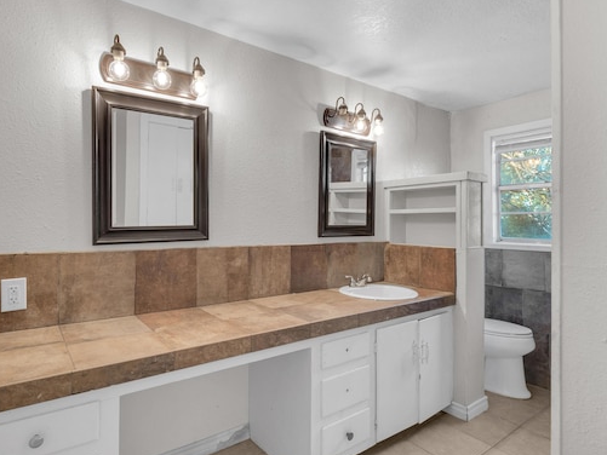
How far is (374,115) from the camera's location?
2.83m

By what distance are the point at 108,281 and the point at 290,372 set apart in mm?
996

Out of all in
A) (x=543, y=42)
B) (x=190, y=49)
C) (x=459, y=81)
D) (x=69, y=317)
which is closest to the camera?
(x=69, y=317)

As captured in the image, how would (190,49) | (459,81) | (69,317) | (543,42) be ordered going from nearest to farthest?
(69,317) → (190,49) → (543,42) → (459,81)

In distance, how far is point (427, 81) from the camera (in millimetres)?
2828

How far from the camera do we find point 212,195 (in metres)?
2.02

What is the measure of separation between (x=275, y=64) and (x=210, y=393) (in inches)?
78.6

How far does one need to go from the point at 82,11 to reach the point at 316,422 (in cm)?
222

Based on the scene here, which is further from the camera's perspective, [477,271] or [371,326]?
[477,271]

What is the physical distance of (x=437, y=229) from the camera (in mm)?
2872

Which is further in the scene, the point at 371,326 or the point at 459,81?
the point at 459,81

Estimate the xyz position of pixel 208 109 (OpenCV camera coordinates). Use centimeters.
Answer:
(-52, -65, 198)

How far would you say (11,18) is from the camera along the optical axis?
56.8 inches

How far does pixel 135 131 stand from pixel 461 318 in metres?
2.30

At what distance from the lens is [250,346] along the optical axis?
152 centimetres

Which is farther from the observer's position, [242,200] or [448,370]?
[448,370]

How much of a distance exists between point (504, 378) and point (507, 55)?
2307mm

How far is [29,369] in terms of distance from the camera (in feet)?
3.62

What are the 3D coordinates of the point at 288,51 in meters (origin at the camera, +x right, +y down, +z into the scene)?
(-0.10, -1.10, 2.27)

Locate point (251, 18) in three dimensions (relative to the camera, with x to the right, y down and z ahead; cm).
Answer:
(-28, -110, 191)

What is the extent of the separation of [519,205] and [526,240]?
30 cm

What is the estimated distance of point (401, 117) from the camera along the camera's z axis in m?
3.13

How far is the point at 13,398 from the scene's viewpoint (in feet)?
3.30
